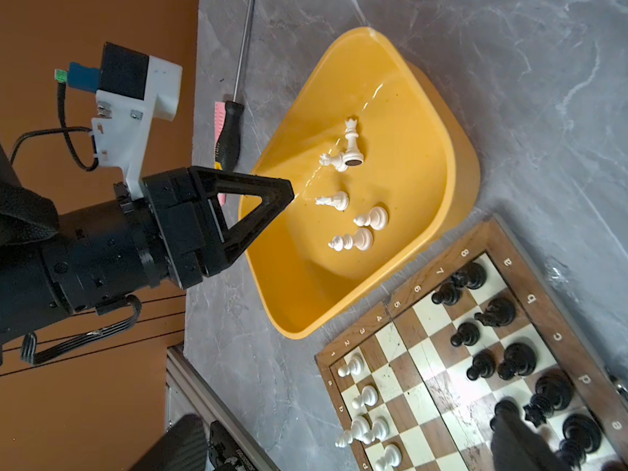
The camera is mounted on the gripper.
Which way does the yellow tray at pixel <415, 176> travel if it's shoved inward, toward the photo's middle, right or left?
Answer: left
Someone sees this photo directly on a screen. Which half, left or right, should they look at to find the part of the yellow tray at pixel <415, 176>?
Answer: right
